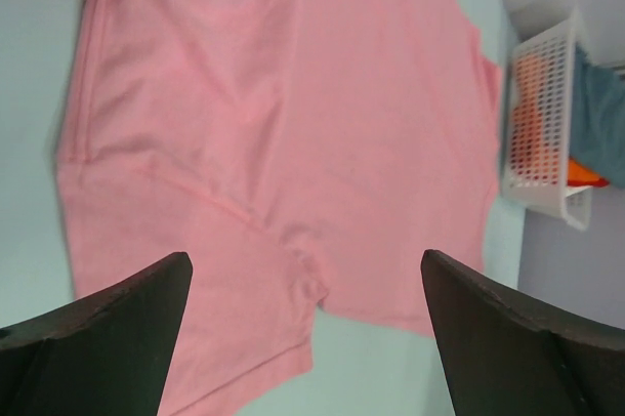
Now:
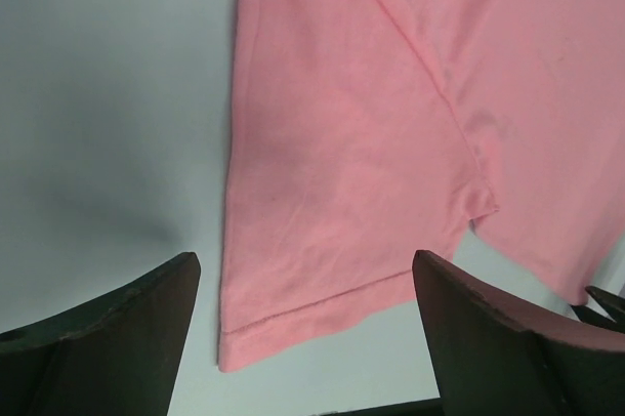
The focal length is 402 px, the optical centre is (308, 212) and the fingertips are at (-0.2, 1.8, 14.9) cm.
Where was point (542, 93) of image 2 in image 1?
[344, 196]
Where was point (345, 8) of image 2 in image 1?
[149, 195]
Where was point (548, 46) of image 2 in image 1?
[335, 165]
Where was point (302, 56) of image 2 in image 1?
[122, 232]
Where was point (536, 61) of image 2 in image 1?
[328, 178]
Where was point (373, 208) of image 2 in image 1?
[218, 319]
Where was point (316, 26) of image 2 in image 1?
[128, 211]
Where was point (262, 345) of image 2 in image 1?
out of view
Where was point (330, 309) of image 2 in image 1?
[202, 410]
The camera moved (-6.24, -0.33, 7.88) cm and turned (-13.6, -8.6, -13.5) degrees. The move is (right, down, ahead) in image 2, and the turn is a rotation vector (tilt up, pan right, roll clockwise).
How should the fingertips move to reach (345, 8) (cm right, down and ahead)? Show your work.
In image 1: (149, 195)
Lens distortion: small
Corrected for the turn = (149, 195) rotated by (13.6, 8.6, 13.5) degrees = (229, 70)
Disparity in x = 229 - 345 = -116 px
Pixels from centre = 229 - 308 = -79 px
Depth = (focal length * move right - pixels from centre * move ahead) / disparity = (402 * (-6.24) - (-79) * 7.88) / (-116) = (-2508.48 - (-622.52)) / (-116) = -1885.96 / (-116) = 16.3 cm
Right of the camera = (x - centre x) * depth / focal length = (345 - 308) * 16.3 / 402 = 1.5 cm
Down from the camera = (y - centre y) * depth / focal length = (8 - 212) * 16.3 / 402 = -8.3 cm
From the fingertips = (right, down, depth) - fingertips = (1.5, -8.3, 16.3) - (-0.2, 1.8, 14.9) = (1.7, -10.1, 1.4) cm
Would the fingertips close on that exact spot? no
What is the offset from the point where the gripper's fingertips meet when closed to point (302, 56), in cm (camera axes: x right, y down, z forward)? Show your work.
In image 1: (122, 232)
Lens distortion: small
Corrected for the turn = (122, 232) rotated by (13.6, 8.6, 13.5) degrees = (198, 102)
Disparity in x = 198 - 302 = -104 px
Pixels from centre = 198 - 308 = -110 px
Depth = (focal length * move right - pixels from centre * move ahead) / disparity = (402 * (-6.24) - (-110) * 7.88) / (-104) = (-2508.48 - (-866.8)) / (-104) = -1641.68 / (-104) = 15.8 cm
Right of the camera = (x - centre x) * depth / focal length = (302 - 308) * 15.8 / 402 = -0.2 cm
Down from the camera = (y - centre y) * depth / focal length = (56 - 212) * 15.8 / 402 = -6.1 cm
From the fingertips = (right, down, depth) - fingertips = (-0.2, -6.1, 15.8) - (-0.2, 1.8, 14.9) = (0.0, -7.9, 0.9) cm
Would the fingertips close on that exact spot? no
